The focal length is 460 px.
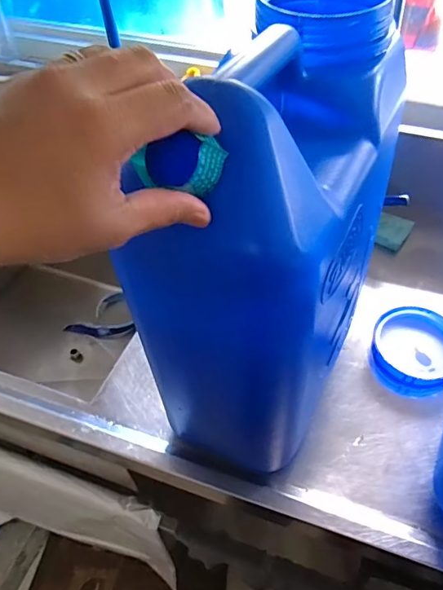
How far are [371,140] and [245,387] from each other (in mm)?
242

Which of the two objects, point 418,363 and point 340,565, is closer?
point 418,363

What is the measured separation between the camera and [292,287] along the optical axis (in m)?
0.300

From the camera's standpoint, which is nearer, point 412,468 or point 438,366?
point 412,468

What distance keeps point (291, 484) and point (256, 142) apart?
1.370ft

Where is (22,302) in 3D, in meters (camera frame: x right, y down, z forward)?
(-0.561, 0.023, 1.351)

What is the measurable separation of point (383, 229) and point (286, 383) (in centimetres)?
46.7

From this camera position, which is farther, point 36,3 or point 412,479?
point 36,3

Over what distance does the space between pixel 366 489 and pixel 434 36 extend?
1.357m

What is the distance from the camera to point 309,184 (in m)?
0.287

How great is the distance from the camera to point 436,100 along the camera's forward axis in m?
1.753

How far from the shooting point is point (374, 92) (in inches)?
14.26

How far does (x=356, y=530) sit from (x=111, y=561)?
3.375 ft

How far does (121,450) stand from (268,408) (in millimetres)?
214

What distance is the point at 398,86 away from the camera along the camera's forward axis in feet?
1.339

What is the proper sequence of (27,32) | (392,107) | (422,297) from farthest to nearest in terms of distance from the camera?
1. (27,32)
2. (422,297)
3. (392,107)

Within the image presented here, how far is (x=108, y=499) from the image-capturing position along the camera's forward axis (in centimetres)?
90.8

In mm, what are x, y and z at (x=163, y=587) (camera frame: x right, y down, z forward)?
(-149, 772, 1214)

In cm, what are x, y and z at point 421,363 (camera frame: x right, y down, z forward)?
(28.0, 9.5, 61.9)

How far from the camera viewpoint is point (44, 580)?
1.264 m

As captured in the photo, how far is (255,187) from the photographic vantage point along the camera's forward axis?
27.2 centimetres

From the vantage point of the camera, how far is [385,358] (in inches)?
24.47

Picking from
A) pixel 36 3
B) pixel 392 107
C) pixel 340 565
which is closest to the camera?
pixel 392 107
